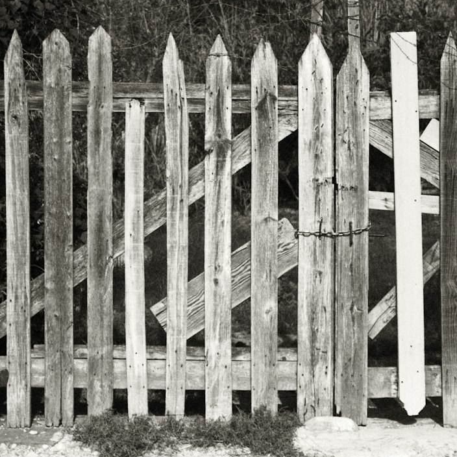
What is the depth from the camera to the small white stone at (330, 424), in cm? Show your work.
Edges: (303, 424), (357, 424)
Actual size across the line of sight ≈ 25.3 cm
Size in the image = 357 - 303 = 54 px
Focal length ≈ 790 px
Depth = focal length × actual size / size in the image = 790 × 25.3 / 54 = 370.1 cm
